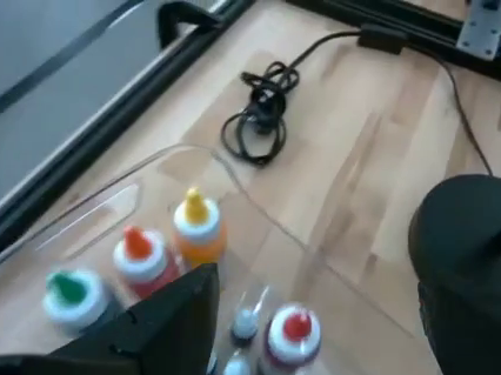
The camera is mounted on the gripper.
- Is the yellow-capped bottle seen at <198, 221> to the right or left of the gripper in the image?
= left
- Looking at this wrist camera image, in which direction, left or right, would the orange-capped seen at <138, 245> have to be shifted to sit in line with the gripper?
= right
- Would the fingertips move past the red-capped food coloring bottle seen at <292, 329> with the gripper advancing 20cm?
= yes
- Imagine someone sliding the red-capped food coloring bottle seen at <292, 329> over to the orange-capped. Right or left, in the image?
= left
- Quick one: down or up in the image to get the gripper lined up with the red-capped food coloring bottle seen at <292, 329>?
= down
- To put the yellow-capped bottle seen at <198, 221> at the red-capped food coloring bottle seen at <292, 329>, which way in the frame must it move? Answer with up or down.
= down
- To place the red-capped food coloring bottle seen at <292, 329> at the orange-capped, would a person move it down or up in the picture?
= up
